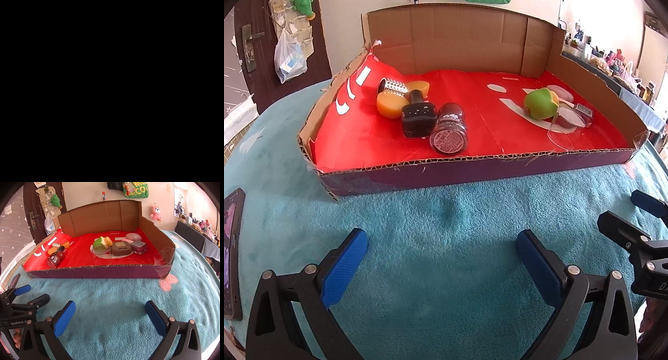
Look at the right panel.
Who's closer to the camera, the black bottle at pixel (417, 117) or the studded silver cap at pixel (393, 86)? The black bottle.
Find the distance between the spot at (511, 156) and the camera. Approx. 10.0 centimetres.
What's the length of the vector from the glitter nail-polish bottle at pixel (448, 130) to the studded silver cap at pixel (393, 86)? Approx. 10.7 centimetres.
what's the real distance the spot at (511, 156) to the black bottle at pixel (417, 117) Approx. 9.3 centimetres.
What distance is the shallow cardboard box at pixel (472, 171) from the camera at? Approx. 11.2 centimetres.
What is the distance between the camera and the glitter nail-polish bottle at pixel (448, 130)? Approx. 13.3 centimetres.
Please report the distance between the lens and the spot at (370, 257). Approx. 10.0 centimetres.
